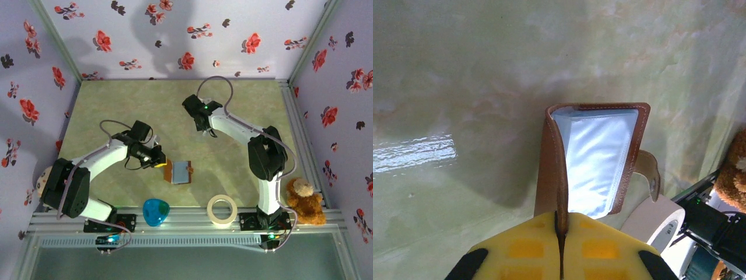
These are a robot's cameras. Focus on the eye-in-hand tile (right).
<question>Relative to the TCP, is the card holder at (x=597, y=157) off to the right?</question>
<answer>Yes</answer>
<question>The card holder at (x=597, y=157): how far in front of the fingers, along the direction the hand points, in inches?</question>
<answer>2.4</answer>
